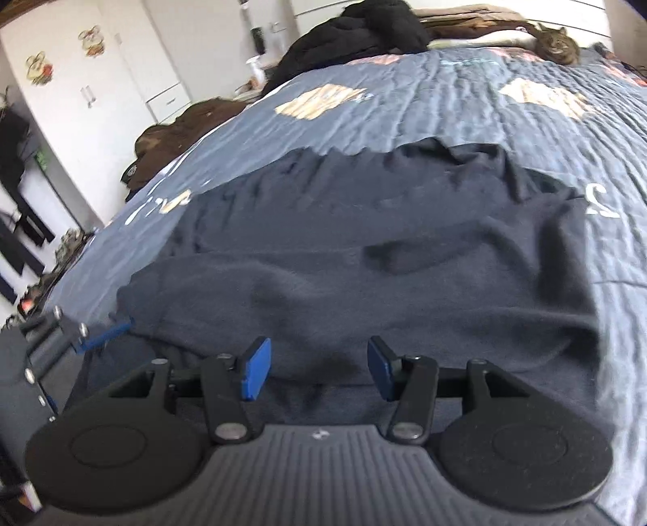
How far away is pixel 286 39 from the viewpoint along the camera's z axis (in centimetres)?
138.6

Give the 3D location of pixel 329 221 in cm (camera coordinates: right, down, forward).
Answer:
(1.0, -4.9, 29.4)

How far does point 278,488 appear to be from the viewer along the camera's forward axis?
0.041 meters

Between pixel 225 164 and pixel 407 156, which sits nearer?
pixel 407 156

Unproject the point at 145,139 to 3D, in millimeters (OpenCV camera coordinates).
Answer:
(-746, -567, 1042)

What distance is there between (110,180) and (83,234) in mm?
437

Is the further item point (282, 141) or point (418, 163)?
point (282, 141)

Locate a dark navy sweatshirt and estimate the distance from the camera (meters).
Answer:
(384, 242), 0.249 meters

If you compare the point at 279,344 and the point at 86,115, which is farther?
the point at 86,115

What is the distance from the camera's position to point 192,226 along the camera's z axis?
0.357 m

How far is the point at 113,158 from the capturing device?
1487 mm

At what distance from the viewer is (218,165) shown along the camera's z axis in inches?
20.97

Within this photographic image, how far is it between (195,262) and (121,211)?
0.450 m

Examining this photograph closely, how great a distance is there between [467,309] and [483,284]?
2.6cm

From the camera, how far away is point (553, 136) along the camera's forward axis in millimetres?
307

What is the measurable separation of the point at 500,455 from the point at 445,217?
240 mm

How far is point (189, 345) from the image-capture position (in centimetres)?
21.5

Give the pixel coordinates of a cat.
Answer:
(557, 44)

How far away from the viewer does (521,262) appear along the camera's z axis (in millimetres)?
187

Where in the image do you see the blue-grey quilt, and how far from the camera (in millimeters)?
(404, 101), 502 millimeters
